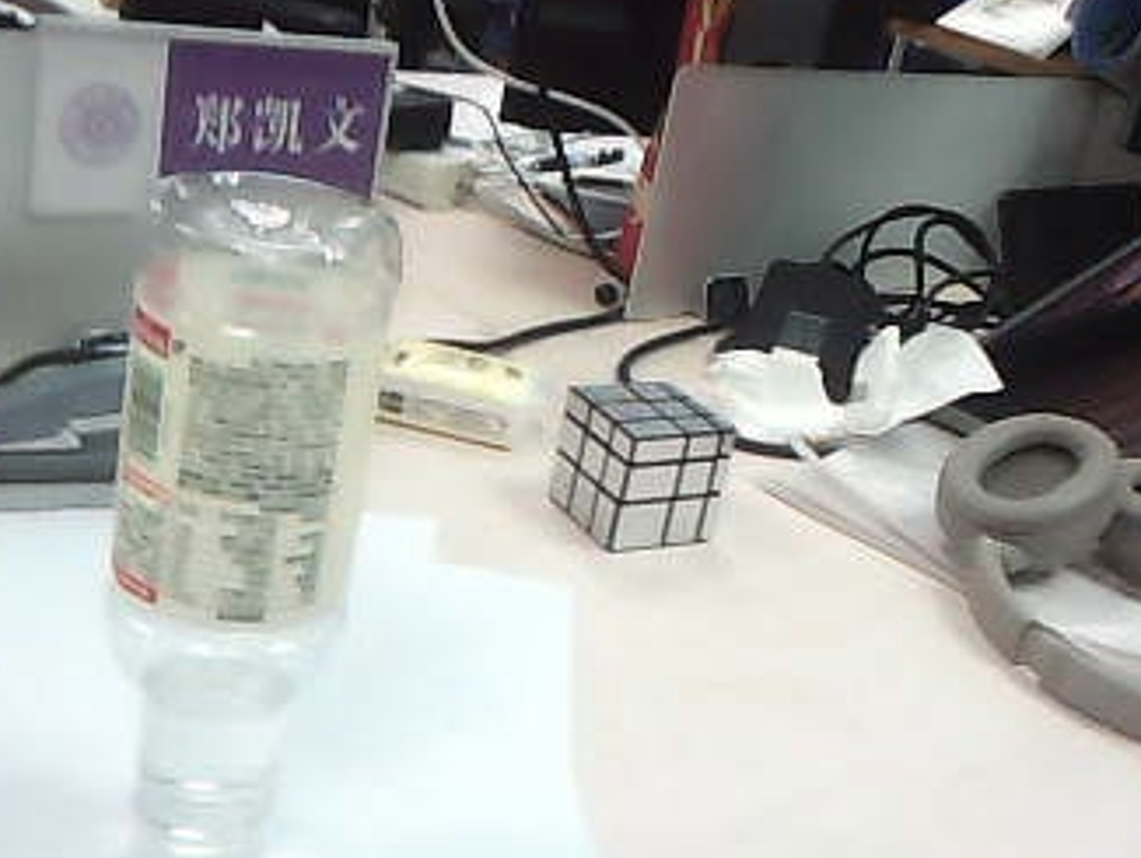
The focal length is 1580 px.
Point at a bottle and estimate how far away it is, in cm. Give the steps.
Location: (232, 506)
Endpoints: (114, 510), (356, 548)
Span in pixels = sqrt((356 - 114)^2 + (548 - 510)^2) = 245 px
Physical span ≈ 6.2 cm
Distance = focal length * physical span / span in pixels = 1580 * 6.2 / 245 = 40.0 cm
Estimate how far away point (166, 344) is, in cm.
38.6
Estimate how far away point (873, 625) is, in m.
0.699
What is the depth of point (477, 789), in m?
0.530
